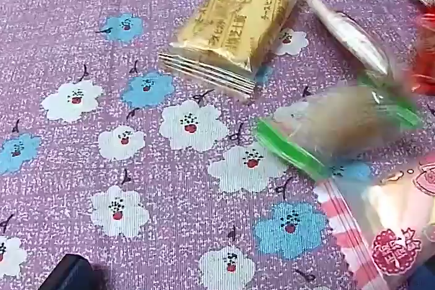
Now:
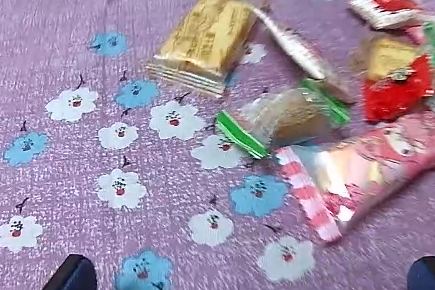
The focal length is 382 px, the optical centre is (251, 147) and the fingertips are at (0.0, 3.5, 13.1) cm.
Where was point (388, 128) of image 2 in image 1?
out of view
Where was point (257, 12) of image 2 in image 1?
out of view
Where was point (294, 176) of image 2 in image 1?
[335, 218]
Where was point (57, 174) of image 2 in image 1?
[46, 188]
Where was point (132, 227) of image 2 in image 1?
[129, 263]
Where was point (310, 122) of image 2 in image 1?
[363, 131]
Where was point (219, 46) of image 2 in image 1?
[250, 34]
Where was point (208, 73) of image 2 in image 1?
[235, 67]
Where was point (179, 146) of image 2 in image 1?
[193, 159]
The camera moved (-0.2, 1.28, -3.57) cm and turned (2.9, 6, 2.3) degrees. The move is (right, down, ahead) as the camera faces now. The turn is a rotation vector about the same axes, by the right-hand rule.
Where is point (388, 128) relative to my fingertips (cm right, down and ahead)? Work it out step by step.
In image 1: out of view, so can't triangulate
Depth: about 15.8 cm
Right of the camera: about 5.9 cm
Down from the camera: about -0.9 cm
Offset = (right, down, depth) - fingertips = (5.9, -0.9, 15.8) - (0.0, 3.5, 13.1) = (5.9, -4.4, 2.7) cm
Between the fingers? no
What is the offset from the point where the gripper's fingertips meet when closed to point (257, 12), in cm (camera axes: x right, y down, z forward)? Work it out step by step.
In image 1: out of view, so can't triangulate
Depth: about 20.6 cm
Right of the camera: about 0.4 cm
Down from the camera: about -7.7 cm
Offset = (right, down, depth) - fingertips = (0.4, -7.7, 20.6) - (0.0, 3.5, 13.1) = (0.4, -11.2, 7.5) cm
Between the fingers? no
